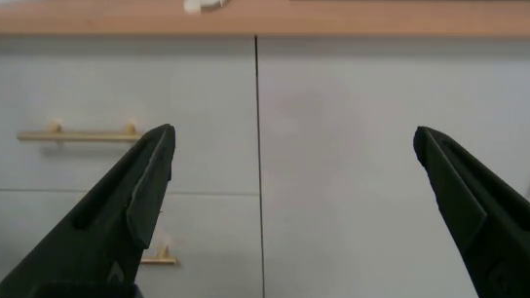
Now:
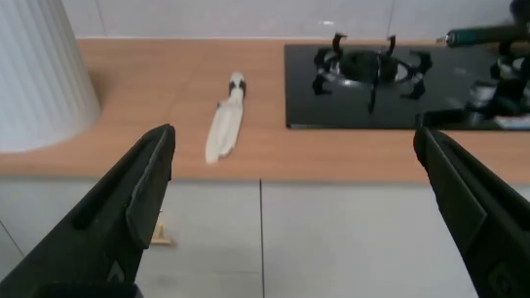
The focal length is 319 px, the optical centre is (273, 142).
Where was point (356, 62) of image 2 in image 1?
out of view
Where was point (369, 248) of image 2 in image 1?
[392, 173]
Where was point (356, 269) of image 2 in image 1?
[374, 205]
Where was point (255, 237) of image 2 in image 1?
[250, 154]
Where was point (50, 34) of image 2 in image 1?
out of view
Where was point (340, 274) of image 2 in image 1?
[354, 212]
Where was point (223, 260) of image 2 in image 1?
[211, 191]
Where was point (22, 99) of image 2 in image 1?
out of view
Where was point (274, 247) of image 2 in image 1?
[273, 172]
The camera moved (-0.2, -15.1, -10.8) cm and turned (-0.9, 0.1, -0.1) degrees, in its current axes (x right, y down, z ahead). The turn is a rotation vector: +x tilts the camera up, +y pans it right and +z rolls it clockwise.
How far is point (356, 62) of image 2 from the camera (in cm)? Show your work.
Same point in image 1: out of view, so can't triangulate
Estimated depth ≈ 63.9 cm
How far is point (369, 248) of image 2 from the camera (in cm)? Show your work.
Same point in image 1: (392, 173)
Lens distortion: small
Corrected for the turn = (392, 173) rotated by (0.9, -0.1, 0.1) degrees = (391, 168)
Shift in y = 168 − 248 = -80 px
Pixels from centre = 168 − 142 = 26 px
Depth = (focal length × move down − pixels from centre × move ahead) ÷ shift = (319 × (-15.1) − 26 × (-10.8)) ÷ (-80) = (-4816.9 − (-280.8)) ÷ (-80) = -4536.1 ÷ (-80) = 56.7 cm
